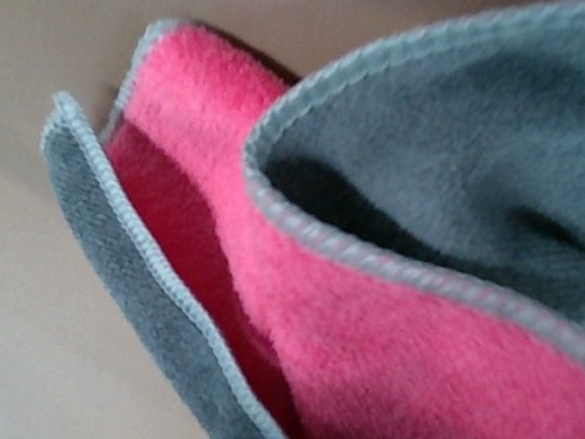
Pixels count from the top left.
From the camera's viewpoint, is the spot at (366, 158) closer in than the spot at (474, 45)? Format: JSON
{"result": false}

From the camera's viewpoint, is the towel at (448, 336) closer in than the spot at (40, 171)? Format: JSON
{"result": true}

From the camera's viewpoint, is the spot at (467, 264) closer in than the spot at (557, 369)? Format: JSON
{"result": false}

How far is the spot at (512, 403) from where the picture was taken? (in inches) Format: JSON
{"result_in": 4.8}

Depth of the spot at (436, 208) from the viewer? (in inches) Format: JSON
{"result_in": 5.6}

How far from the towel at (448, 336) is the spot at (366, 158)? (in inches) Format: JSON
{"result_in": 1.6}

Estimate the distance that separates the spot at (467, 264) and the spot at (40, 171). (in inches) Format: JSON
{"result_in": 6.1}

